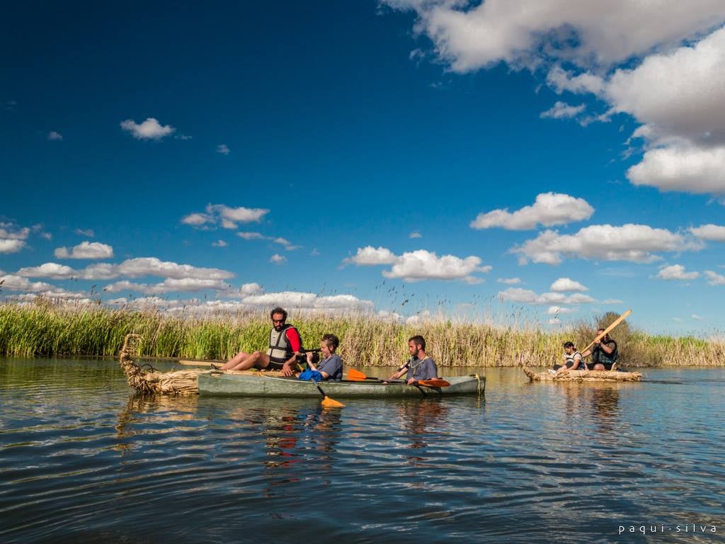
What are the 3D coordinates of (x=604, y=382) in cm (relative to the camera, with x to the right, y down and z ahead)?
(710, 324, 1661)

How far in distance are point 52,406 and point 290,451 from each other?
14.8 feet

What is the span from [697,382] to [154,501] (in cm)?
1762

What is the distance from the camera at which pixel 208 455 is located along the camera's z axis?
565 cm

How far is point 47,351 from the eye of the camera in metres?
19.3

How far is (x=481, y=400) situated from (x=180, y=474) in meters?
7.84

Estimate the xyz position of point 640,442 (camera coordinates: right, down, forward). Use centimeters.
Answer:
(348, 213, 710)

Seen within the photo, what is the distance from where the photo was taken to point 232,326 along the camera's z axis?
67.1 ft

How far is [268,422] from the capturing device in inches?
309

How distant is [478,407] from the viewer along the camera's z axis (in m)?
10.4

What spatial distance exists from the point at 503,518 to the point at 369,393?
23.4 ft

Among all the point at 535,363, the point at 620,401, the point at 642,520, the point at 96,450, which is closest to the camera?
the point at 642,520

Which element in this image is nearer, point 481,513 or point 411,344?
point 481,513

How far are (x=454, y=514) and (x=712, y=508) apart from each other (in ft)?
6.56

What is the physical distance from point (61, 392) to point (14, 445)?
4.55 meters

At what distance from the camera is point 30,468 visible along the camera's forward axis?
491 centimetres

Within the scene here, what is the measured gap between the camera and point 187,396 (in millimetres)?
10242

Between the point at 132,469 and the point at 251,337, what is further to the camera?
the point at 251,337

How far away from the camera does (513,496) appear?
14.7 ft

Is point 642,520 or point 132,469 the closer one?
point 642,520

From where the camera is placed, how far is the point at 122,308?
20500mm

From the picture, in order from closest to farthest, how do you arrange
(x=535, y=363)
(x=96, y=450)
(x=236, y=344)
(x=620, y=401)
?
(x=96, y=450) → (x=620, y=401) → (x=236, y=344) → (x=535, y=363)

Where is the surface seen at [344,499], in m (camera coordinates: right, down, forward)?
(-0.14, 1.72, 4.28)
